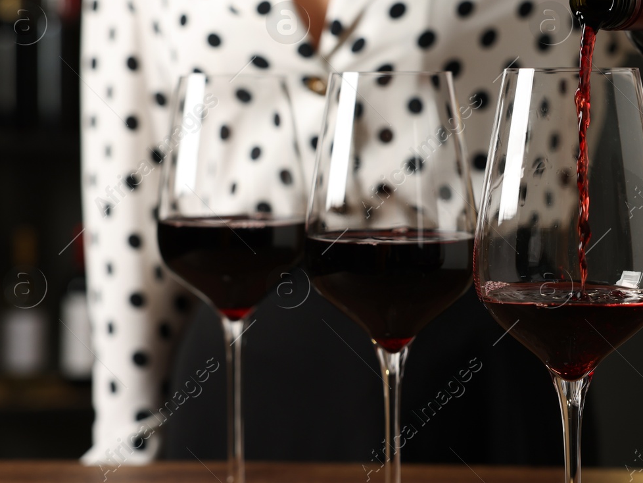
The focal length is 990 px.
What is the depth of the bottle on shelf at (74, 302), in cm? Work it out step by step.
Edge pixels: (78, 229), (78, 379)
True span ≈ 33.2 cm
Apparent span = 379 - 229 = 150 px
Depth = focal length · true span / apparent span = 990 · 33.2 / 150 = 219.1 cm
